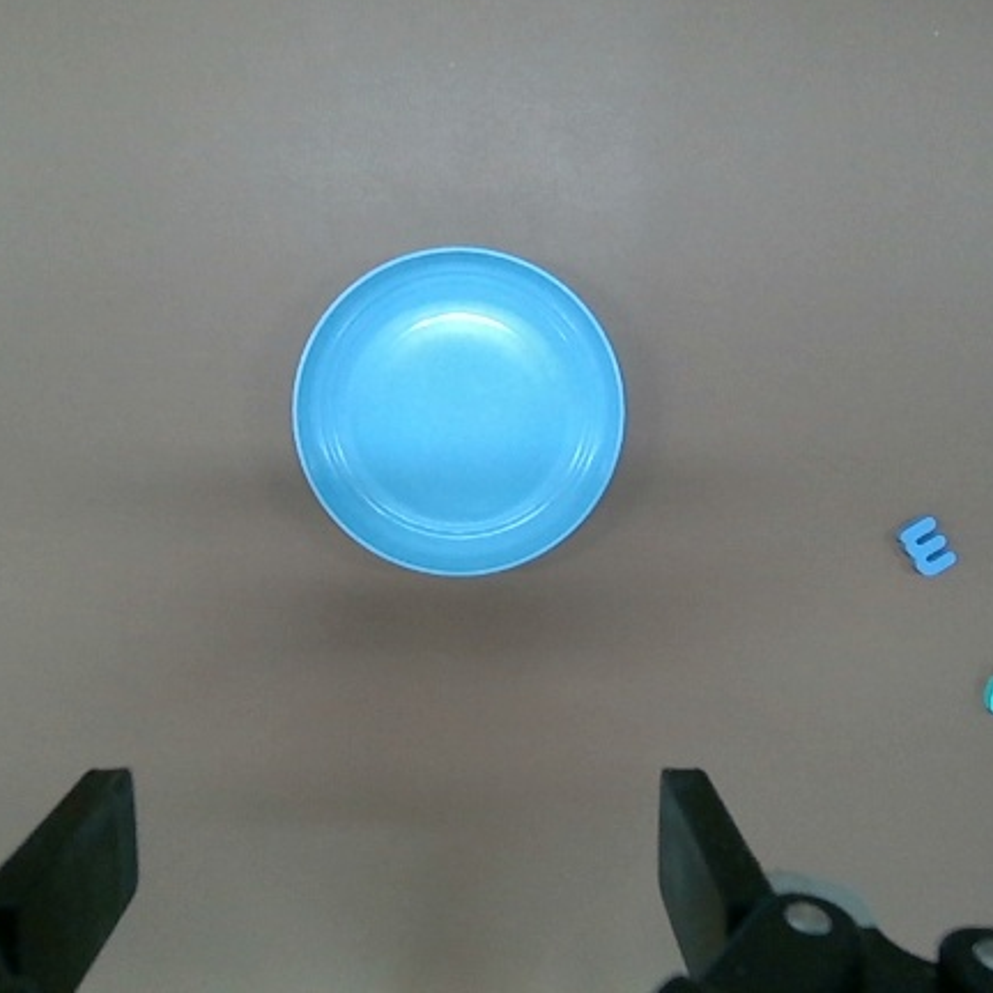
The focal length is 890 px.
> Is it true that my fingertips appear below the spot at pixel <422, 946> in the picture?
No.
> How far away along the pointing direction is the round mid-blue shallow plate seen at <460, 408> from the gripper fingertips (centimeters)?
It's 39.0 centimeters.
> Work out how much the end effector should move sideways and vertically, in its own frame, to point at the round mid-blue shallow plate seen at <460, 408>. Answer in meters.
Move 0.013 meters right and 0.055 meters up.
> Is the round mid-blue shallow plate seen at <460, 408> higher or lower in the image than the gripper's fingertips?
In the image, the round mid-blue shallow plate seen at <460, 408> appears higher than the gripper's fingertips.
